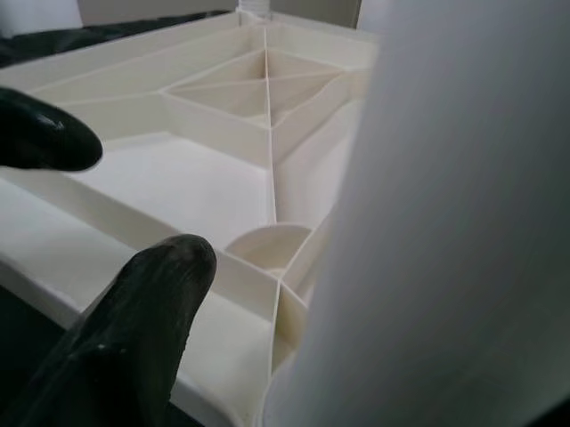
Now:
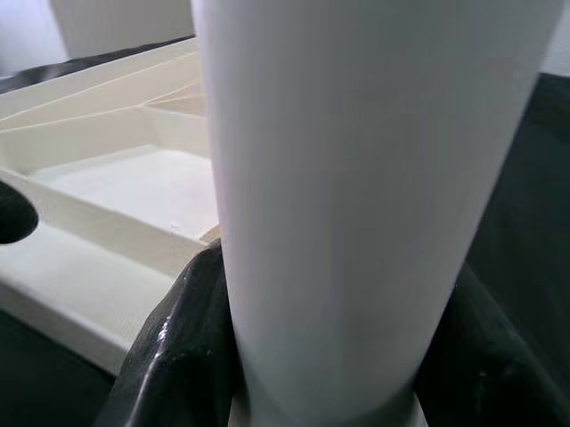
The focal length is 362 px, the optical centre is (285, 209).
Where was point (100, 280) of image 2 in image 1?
hidden
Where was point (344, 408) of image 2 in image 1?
out of view
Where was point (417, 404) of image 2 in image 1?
out of view
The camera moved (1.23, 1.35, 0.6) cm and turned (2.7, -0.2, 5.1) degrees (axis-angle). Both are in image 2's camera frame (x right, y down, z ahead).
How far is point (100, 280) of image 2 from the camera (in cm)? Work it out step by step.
Same point in image 1: hidden, so can't triangulate
Estimated depth ≈ 15.1 cm
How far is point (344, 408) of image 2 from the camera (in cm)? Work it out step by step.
Same point in image 1: out of view, so can't triangulate
Estimated depth ≈ 5.8 cm
